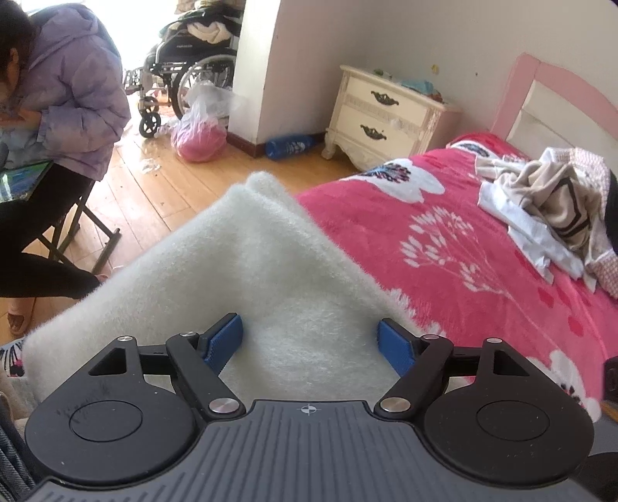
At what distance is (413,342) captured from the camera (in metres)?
0.100

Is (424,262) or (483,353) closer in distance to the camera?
(483,353)

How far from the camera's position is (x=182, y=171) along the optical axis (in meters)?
1.220

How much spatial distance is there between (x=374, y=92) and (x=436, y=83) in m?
0.457

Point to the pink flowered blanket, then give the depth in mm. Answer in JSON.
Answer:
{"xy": [464, 239], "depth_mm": 394}

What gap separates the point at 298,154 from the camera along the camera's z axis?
1487 millimetres

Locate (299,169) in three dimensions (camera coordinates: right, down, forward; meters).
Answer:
(-0.052, -0.417, 1.385)

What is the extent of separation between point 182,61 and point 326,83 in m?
0.784

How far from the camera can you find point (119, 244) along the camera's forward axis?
869 millimetres

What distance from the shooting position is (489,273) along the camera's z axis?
35.4 centimetres

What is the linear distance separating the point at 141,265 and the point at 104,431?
0.413 ft

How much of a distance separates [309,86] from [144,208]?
0.989 meters

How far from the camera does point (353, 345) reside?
5.14 inches

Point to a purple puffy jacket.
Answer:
(73, 85)

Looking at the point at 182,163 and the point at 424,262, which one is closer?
the point at 424,262

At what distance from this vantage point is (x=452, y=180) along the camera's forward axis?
552 mm

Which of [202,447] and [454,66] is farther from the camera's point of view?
[454,66]

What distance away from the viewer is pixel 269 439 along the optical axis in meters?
0.050

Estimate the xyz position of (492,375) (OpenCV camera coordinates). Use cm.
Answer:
(5.3, 3.5, 6.7)
